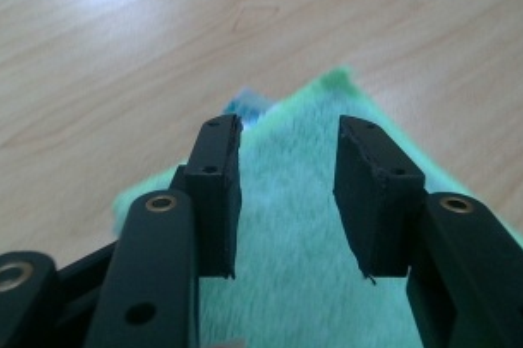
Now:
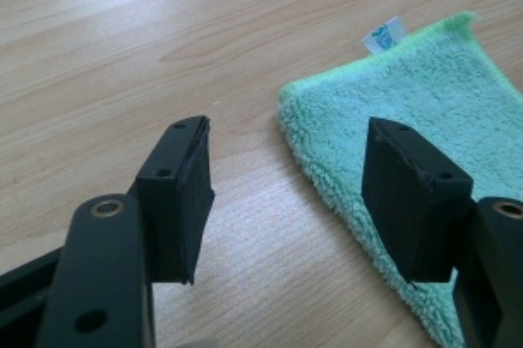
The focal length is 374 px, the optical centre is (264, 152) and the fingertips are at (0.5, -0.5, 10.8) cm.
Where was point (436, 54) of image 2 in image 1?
[317, 118]
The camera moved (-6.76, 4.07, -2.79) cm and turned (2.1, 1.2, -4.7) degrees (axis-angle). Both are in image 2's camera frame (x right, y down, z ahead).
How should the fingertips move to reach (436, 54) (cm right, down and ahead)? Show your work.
Same point in image 1: (317, 118)
Lens distortion: small
With the camera's turn undone = (317, 118) rotated by (-2.1, -1.2, 4.7) degrees = (311, 136)
Shift in x = 311 - 436 = -125 px
Pixels from centre = 311 - 264 = 47 px
Depth = (focal length * move right - pixels from centre * move ahead) / shift = (374 * (-6.76) - 47 * (-2.79)) / (-125) = (-2528.24 - (-131.13)) / (-125) = -2397.11 / (-125) = 19.2 cm
Right of the camera = (x - centre x) * depth / focal length = (436 - 264) * 19.2 / 374 = 8.8 cm
Down from the camera = (y - centre y) * depth / focal length = (54 - 152) * 19.2 / 374 = -5.0 cm
From the fingertips = (right, down, depth) - fingertips = (8.8, -5.0, 19.2) - (0.5, -0.5, 10.8) = (8.3, -4.5, 8.4) cm
Would the fingertips close on that exact spot? no
